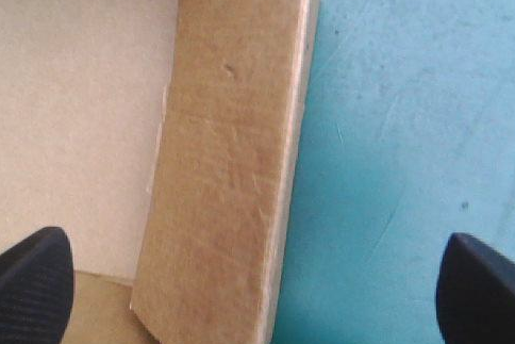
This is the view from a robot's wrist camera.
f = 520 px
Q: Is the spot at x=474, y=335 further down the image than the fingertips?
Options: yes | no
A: yes
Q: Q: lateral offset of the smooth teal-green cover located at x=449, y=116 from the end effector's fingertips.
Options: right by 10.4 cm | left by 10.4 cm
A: right by 10.4 cm
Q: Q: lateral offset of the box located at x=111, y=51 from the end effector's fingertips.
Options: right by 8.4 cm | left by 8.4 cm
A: left by 8.4 cm
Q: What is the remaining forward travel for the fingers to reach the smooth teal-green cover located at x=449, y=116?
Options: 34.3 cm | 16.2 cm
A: 16.2 cm
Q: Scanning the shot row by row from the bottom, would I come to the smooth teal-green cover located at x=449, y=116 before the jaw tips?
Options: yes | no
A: no
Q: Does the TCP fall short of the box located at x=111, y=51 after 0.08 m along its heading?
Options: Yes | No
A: Yes
